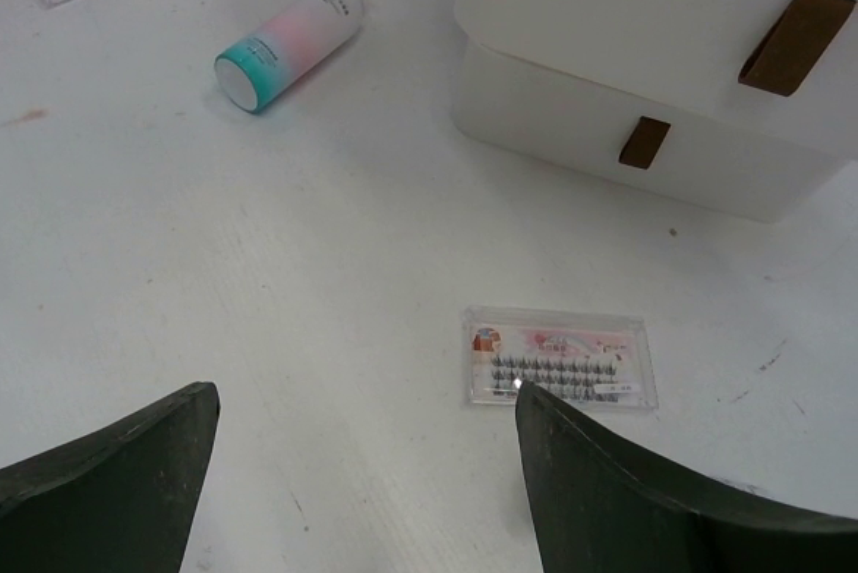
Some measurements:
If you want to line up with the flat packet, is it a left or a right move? For alignment with the flat packet, the direction of travel is right.
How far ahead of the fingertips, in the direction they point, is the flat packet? For the fingertips to be even with the flat packet, the arm must advance 5.4 inches.
